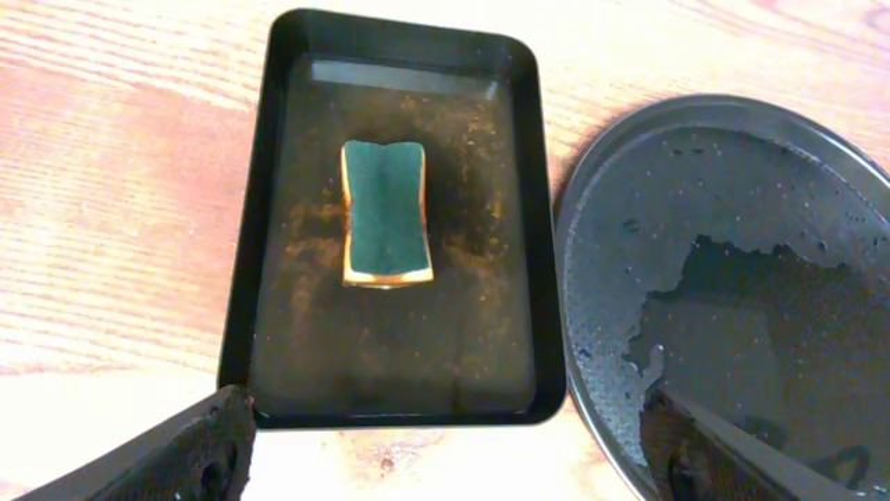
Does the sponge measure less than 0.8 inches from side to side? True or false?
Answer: False.
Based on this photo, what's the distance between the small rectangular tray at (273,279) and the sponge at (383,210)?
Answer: Best guess: 3.2 inches.
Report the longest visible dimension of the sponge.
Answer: Roughly 3.6 inches at its longest.
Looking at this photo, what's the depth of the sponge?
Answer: The depth is 11.0 inches.
